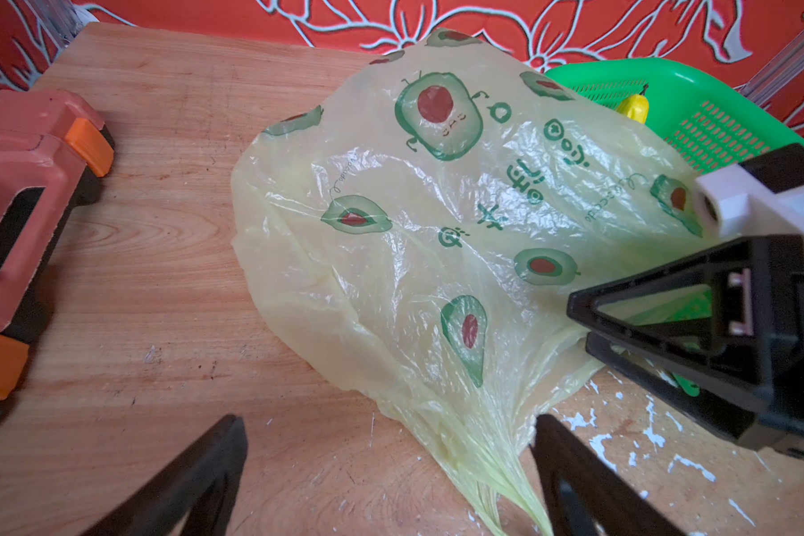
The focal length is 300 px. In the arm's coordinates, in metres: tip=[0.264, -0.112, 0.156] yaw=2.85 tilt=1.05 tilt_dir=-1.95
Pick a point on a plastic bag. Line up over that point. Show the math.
Plastic bag: pixel (458, 194)
Where the gripper would land: (362, 449)
Offset right in the image ≈ 0.048 m
Offset up in the image ≈ 0.128 m
Image right, in the arm's axes = (cos(yaw), sin(yaw)) = (cos(2.85), sin(2.85)) = (-0.958, 0.287)
Image up, in the arm's axes = (-sin(yaw), cos(yaw)) = (-0.287, -0.958)
Move = offset right × image right + offset up × image up = 0.048 × (-0.958, 0.287) + 0.128 × (-0.287, -0.958) = (-0.083, -0.109) m
Target = tip + move = (0.264, -0.112) + (-0.083, -0.109) = (0.181, -0.221) m
Distance to move = √((-0.083)² + (-0.109)²) = 0.137 m
Lined up to begin with (within 0.02 m)? 0.137 ≥ 0.02, so no
